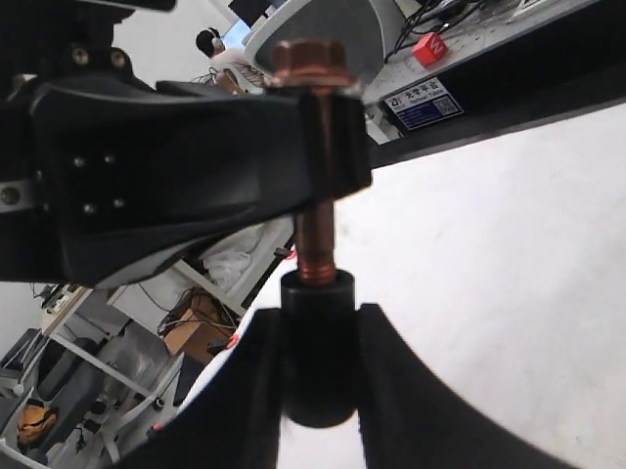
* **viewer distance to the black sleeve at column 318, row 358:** 11 cm
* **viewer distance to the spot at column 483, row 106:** 64 cm
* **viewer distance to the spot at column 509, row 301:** 38 cm
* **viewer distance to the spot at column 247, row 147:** 11 cm
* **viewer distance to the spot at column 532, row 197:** 45 cm
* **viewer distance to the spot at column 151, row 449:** 7 cm
